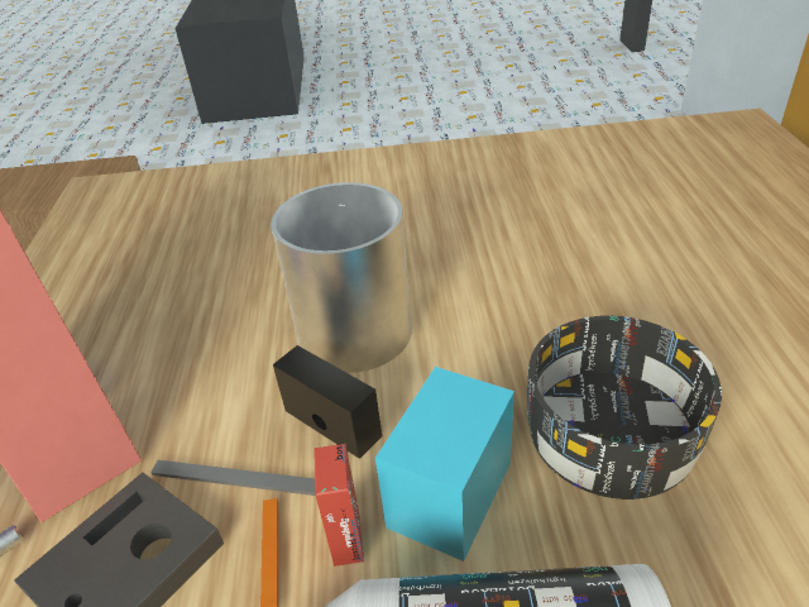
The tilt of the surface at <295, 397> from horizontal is 90°.
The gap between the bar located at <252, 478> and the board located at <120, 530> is 0.3 inches.
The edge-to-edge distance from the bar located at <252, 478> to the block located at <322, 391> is 1.0 inches.
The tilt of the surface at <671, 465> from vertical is 2°.
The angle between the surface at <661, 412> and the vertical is 90°.
